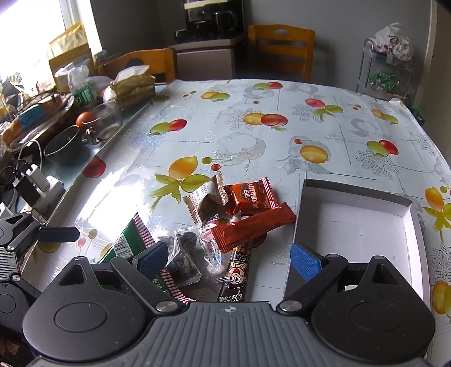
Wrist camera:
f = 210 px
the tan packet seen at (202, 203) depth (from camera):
288 mm.
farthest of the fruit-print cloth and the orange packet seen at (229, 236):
The fruit-print cloth.
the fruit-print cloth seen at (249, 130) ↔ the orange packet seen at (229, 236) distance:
273 mm.
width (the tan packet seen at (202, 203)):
61 mm.
